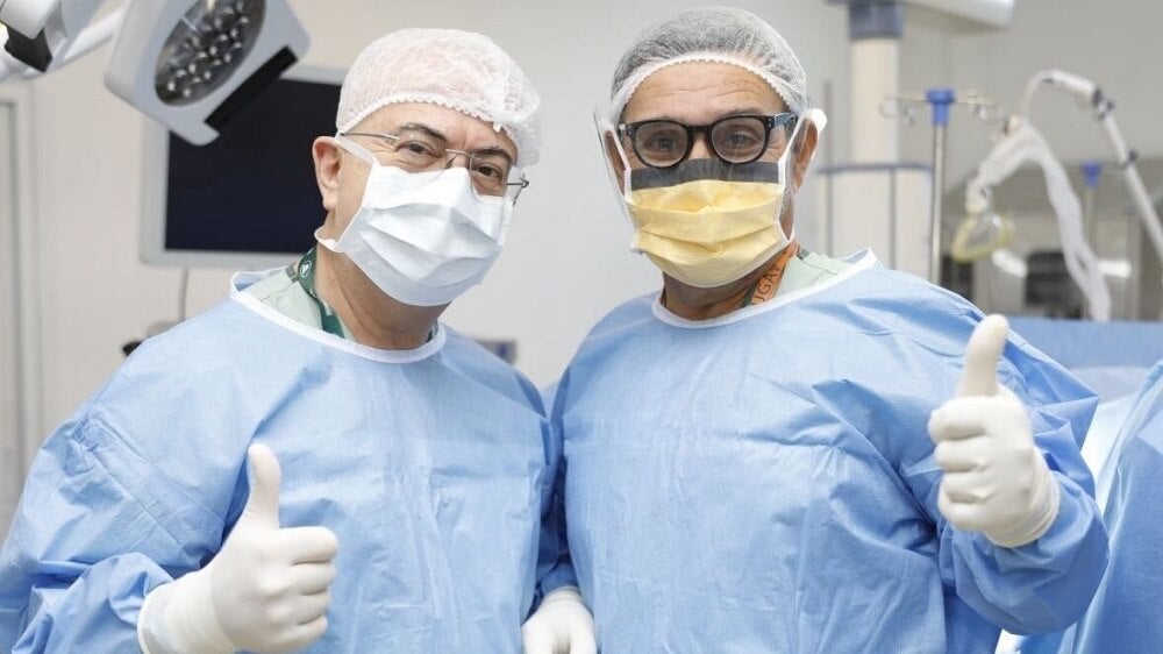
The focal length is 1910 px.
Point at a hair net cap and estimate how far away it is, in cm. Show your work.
Position in the image: (444, 83)
Edge pixels: (351, 64), (540, 101)
Size in the image = √((540 - 351)² + (101 - 64)²) = 193 px
Physical size ≈ 17.9 cm
Distance = focal length · physical size / size in the image = 1910 · 17.9 / 193 = 177.1 cm
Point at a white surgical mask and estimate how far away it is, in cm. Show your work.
Position in the image: (422, 232)
Edge pixels: (315, 234), (499, 250)
Size in the image = √((499 - 315)² + (250 - 234)²) = 185 px
Physical size ≈ 16.9 cm
Distance = focal length · physical size / size in the image = 1910 · 16.9 / 185 = 174.5 cm
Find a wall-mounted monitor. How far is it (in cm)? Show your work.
Position in the image: (241, 180)
Edge pixels: (145, 262), (341, 83)
Size in the image = √((341 - 145)² + (262 - 83)²) = 265 px
Physical size ≈ 36.9 cm
Distance = focal length · physical size / size in the image = 1910 · 36.9 / 265 = 266.0 cm
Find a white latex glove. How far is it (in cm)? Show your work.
Position in the image: (992, 450)
Edge pixels: (974, 329), (1008, 546)
Size in the image = √((1008 - 974)² + (546 - 329)²) = 220 px
Physical size ≈ 16.6 cm
Distance = focal length · physical size / size in the image = 1910 · 16.6 / 220 = 144.1 cm
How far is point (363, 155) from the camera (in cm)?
175.8
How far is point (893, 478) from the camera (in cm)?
169.0
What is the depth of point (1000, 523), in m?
1.461
